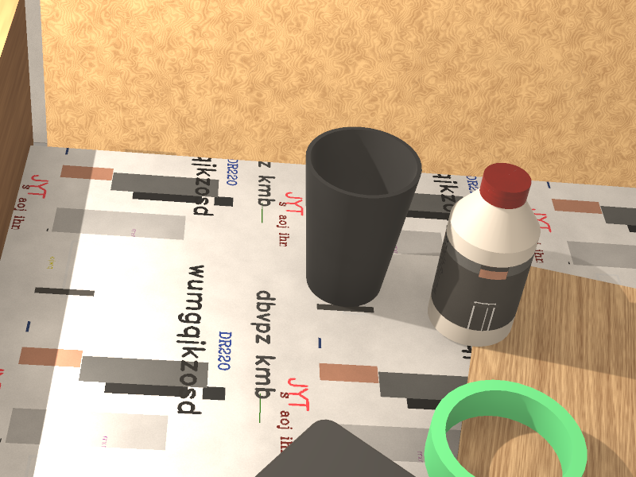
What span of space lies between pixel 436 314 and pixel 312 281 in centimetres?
8.6

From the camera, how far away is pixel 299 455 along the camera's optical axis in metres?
0.683

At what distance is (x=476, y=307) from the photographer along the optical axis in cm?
75.6

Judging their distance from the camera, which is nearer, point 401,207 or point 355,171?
point 401,207

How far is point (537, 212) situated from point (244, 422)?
31.4 centimetres

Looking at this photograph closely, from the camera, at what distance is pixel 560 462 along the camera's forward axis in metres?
0.712

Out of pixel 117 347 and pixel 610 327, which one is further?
pixel 610 327

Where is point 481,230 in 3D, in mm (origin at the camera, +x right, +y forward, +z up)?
(101, 726, 5)

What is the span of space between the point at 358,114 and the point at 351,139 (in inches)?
13.30

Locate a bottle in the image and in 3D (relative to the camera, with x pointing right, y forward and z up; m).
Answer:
[485,259], at (0.105, 0.730, -0.013)

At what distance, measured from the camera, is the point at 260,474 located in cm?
67.0

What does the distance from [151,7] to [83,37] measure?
70 millimetres

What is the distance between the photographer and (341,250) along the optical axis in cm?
75.7

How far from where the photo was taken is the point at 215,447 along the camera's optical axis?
69.4 centimetres

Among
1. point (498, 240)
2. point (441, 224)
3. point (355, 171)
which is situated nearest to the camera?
point (498, 240)

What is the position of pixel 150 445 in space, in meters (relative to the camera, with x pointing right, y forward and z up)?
(-0.099, 0.689, -0.122)

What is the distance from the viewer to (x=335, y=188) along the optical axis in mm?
723

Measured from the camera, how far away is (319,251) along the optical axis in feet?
2.524
